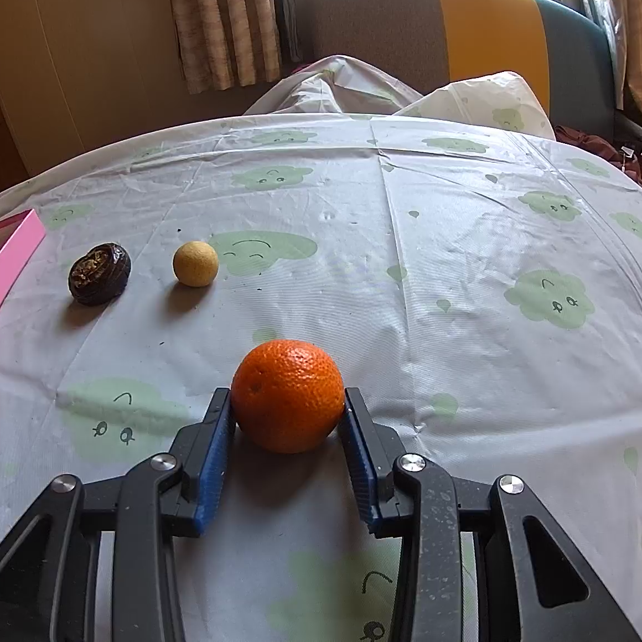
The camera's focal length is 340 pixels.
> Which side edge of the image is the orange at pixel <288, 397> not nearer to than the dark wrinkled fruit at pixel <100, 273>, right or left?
left
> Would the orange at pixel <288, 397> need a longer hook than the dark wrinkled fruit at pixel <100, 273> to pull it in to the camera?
no
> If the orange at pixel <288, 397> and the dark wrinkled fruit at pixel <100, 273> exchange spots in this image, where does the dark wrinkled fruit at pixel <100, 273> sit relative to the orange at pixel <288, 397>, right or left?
right
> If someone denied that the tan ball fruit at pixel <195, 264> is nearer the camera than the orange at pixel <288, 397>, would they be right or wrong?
right
